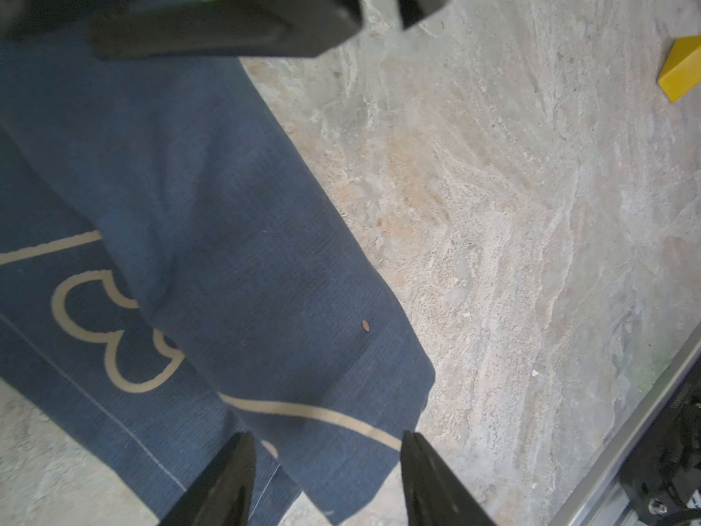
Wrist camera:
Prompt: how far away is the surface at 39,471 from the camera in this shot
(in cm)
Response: 12.6 cm

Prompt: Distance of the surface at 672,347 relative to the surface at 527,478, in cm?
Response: 20.3 cm

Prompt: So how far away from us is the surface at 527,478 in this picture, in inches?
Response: 9.1 in

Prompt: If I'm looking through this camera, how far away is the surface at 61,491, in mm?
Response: 129 mm

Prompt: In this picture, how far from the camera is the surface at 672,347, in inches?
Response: 11.8 in

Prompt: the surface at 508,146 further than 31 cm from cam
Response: no

